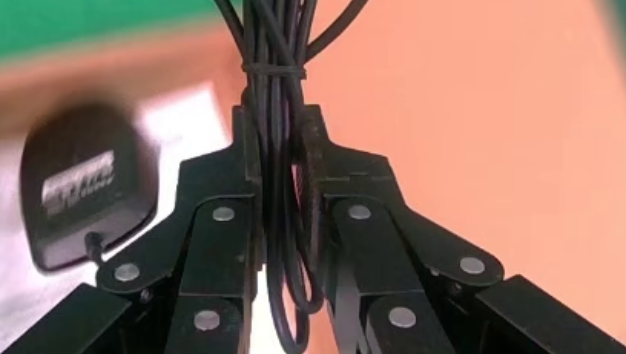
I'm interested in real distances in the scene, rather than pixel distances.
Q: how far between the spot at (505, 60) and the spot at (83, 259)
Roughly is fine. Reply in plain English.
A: Looks like 28 cm.
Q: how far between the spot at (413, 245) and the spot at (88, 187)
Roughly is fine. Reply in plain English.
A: Looks like 23 cm.
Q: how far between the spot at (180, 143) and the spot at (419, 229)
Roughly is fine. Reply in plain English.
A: Looks like 26 cm.
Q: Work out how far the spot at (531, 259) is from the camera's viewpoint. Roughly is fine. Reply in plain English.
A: 41 cm from the camera.
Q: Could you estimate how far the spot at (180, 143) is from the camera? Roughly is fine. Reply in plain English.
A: 36 cm from the camera.
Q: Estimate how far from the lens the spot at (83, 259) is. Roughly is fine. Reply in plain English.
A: Maybe 31 cm.
